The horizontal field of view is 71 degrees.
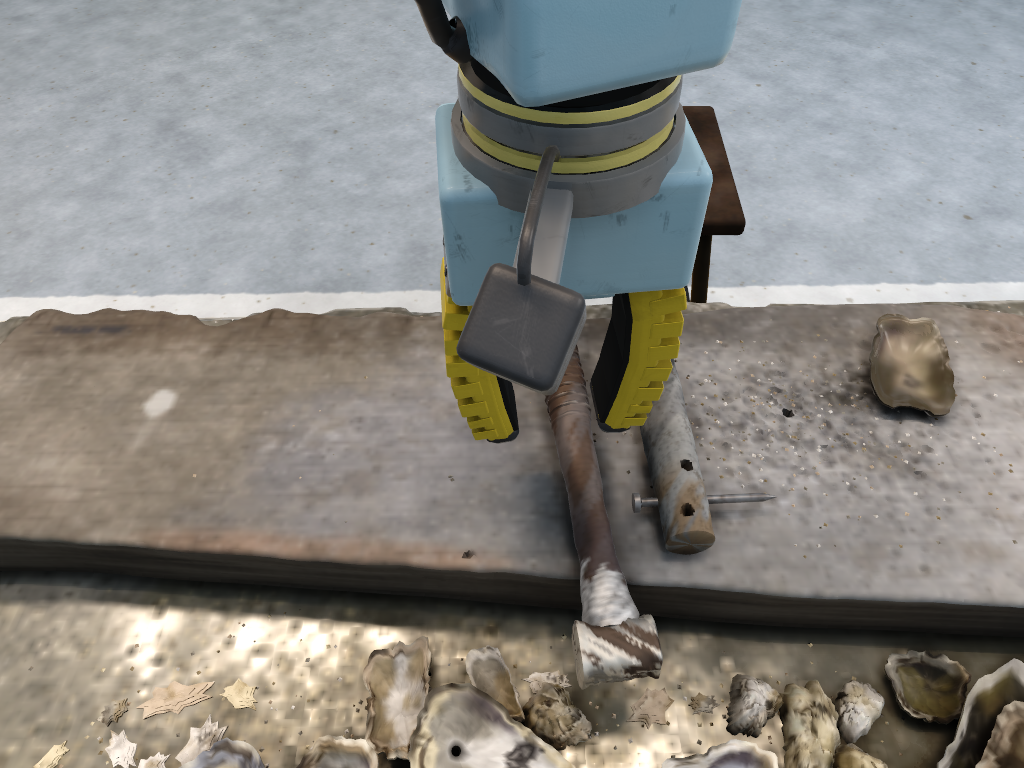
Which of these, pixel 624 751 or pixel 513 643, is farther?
pixel 513 643

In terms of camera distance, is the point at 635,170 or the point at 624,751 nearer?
the point at 635,170

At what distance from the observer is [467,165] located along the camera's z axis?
20.8cm

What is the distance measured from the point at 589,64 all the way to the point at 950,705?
1.016ft

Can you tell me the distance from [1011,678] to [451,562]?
0.814 ft

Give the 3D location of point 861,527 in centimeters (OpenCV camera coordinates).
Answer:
(16.0, 6.6, 33.2)

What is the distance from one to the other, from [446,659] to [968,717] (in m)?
0.225

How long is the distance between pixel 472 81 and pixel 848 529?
259mm

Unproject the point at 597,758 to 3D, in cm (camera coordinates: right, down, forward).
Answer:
(3.6, 15.9, 30.8)

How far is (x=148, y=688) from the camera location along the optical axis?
330 mm

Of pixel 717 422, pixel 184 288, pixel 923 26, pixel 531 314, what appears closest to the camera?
pixel 531 314

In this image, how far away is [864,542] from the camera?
327mm

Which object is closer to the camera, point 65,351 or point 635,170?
point 635,170

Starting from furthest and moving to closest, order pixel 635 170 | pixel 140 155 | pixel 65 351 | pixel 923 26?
pixel 923 26, pixel 140 155, pixel 65 351, pixel 635 170

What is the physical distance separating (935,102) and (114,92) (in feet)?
5.680

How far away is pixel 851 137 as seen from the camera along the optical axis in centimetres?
140.0

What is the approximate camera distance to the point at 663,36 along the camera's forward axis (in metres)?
0.168

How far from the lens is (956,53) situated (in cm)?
161.4

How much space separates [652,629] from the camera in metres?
0.284

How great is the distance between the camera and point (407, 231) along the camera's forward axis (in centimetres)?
123.7

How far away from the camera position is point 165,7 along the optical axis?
1856 mm

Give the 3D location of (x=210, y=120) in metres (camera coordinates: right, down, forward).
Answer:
(-0.619, -0.541, 1.488)

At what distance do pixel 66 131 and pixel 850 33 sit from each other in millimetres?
1734
